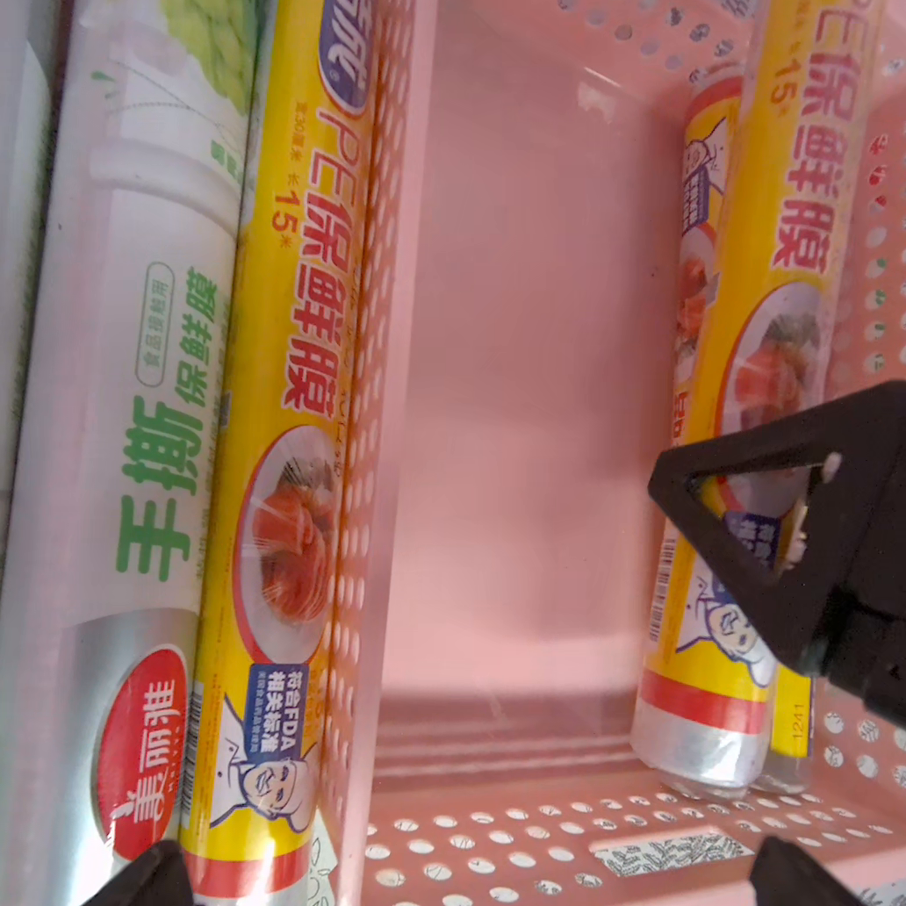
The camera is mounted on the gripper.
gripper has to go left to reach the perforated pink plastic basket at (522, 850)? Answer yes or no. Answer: No
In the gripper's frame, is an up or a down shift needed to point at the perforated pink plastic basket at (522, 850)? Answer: Down
